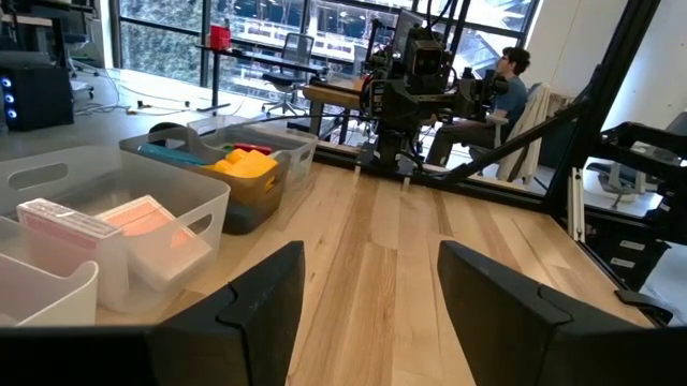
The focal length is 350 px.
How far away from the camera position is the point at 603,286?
1.578ft

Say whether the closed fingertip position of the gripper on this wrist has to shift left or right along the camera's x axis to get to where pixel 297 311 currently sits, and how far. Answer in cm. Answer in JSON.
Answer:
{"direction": "left", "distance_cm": 2.3}

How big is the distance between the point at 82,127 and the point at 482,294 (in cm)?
402.3

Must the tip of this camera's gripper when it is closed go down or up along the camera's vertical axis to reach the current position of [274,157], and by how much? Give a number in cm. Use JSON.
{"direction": "up", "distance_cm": 7.7}

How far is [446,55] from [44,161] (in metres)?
0.56

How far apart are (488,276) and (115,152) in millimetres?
466

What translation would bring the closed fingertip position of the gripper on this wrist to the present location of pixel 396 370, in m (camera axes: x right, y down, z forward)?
(0.032, 0.127, 0.180)

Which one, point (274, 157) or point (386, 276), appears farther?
point (274, 157)

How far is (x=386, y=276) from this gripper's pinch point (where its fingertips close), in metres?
0.32

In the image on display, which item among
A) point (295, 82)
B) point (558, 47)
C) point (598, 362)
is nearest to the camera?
point (598, 362)

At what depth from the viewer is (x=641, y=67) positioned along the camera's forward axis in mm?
3380

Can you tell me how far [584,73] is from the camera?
3.63 metres

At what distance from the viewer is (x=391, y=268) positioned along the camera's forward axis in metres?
0.43

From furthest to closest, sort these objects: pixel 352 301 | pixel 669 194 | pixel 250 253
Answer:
pixel 669 194
pixel 250 253
pixel 352 301

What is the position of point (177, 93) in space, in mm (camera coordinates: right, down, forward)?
(-2255, -1378, 4634)

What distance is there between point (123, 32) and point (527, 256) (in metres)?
5.82

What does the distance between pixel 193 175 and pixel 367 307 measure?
0.25 m

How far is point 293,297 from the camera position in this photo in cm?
8.8

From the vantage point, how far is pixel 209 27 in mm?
4316

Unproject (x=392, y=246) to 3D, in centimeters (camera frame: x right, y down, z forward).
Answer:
(6.5, 6.9, 48.4)

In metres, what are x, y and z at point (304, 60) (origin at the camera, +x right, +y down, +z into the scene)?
(-0.510, -1.671, 4.263)

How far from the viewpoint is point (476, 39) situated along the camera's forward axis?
3.95 meters

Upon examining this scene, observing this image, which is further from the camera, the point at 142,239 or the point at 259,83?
the point at 259,83

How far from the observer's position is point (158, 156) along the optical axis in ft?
1.45

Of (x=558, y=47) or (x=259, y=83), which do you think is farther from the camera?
(x=259, y=83)

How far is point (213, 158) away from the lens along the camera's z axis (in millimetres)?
554

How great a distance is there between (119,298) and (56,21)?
4384 millimetres
